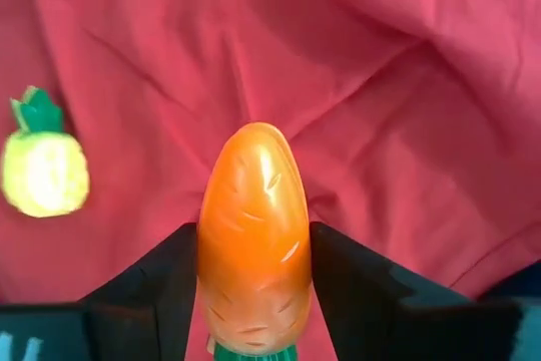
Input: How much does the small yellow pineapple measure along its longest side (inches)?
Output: 3.1 inches.
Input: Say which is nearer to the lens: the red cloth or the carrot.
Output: The carrot.
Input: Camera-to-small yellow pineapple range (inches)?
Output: 7.2 inches.
